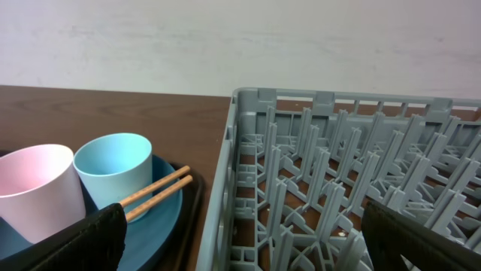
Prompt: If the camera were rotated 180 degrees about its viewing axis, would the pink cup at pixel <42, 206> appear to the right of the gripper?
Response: yes

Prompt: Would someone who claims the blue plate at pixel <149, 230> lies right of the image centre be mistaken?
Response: yes

